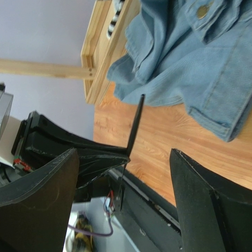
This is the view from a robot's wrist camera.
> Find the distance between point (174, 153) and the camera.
About 5 inches.
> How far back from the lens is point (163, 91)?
About 16 inches.
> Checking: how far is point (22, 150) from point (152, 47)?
About 11 inches.
